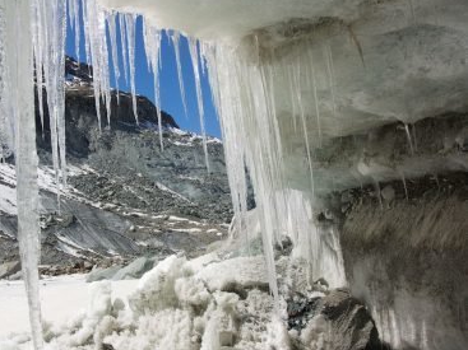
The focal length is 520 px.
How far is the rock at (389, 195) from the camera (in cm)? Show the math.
Opposite edges: (388, 185), (388, 202)
Physical span ≈ 18.2 cm
Span in the image = 202 − 185 = 17 px
Distance = focal length × physical span / span in the image = 520 × 18.2 / 17 = 556.7 cm
